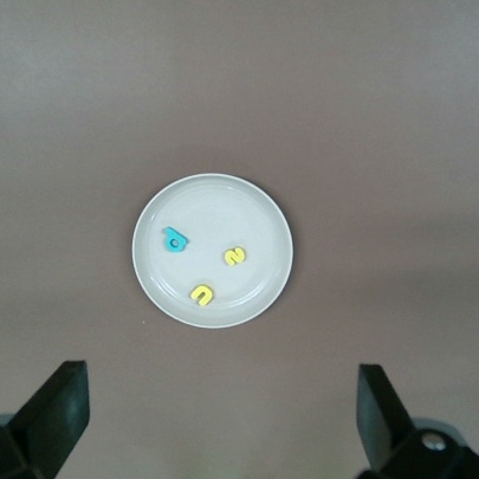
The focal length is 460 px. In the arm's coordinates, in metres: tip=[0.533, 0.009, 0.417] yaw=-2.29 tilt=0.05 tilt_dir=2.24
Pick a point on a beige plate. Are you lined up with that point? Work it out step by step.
Beige plate: at (232, 207)
Spot straight below the gripper: (247, 202)
Error right in the image ≈ -0.019 m
Error up in the image ≈ -0.005 m
Image right, in the arm's axes = (cos(yaw), sin(yaw)) = (cos(-2.29), sin(-2.29)) = (-0.659, -0.752)
Image up, in the arm's axes = (-sin(yaw), cos(yaw)) = (0.752, -0.659)
Move = error right × image right + error up × image up = -0.019 × (-0.659, -0.752) + (-0.005) × (0.752, -0.659) = (0.009, 0.018) m
New position = tip + move = (0.533, 0.009) + (0.009, 0.018) = (0.542, 0.027) m
Distance to move = √(0.009² + 0.018²) = 0.02012 m
Lined up (within 0.02 m)? 0.02012 ≥ 0.02, so no
